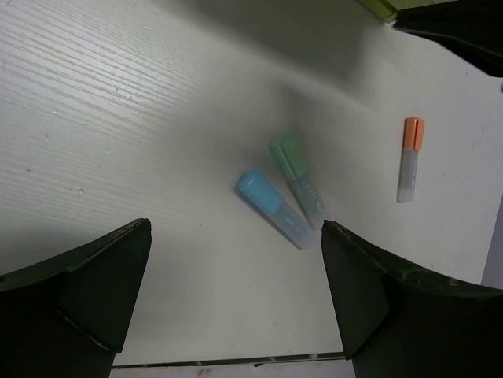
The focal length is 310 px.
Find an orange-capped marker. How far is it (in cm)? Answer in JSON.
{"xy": [414, 125], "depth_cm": 41.6}
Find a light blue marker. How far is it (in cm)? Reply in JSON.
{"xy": [254, 185], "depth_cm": 28.1}
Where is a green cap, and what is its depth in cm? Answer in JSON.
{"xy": [288, 155], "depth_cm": 30.0}
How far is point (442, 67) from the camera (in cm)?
45.9
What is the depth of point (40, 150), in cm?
20.4
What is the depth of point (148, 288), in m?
0.255
